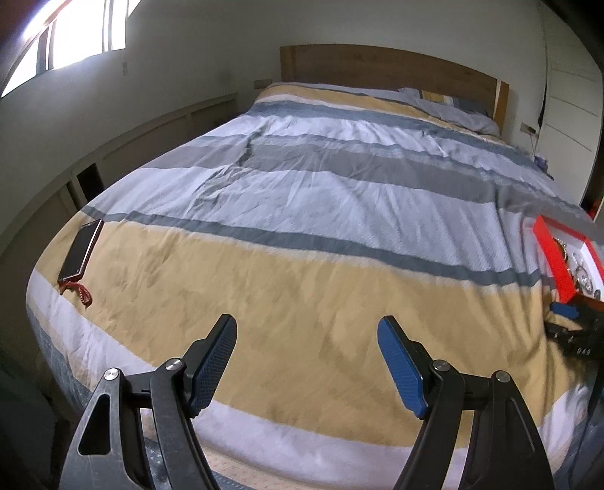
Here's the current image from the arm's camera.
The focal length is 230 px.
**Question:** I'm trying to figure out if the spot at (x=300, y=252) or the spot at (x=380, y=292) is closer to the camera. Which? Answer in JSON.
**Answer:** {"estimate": "spot at (x=380, y=292)"}

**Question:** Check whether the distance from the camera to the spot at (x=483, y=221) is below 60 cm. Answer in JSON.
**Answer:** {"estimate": true}

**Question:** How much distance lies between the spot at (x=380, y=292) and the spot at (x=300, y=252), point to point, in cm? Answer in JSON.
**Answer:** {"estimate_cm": 9.7}

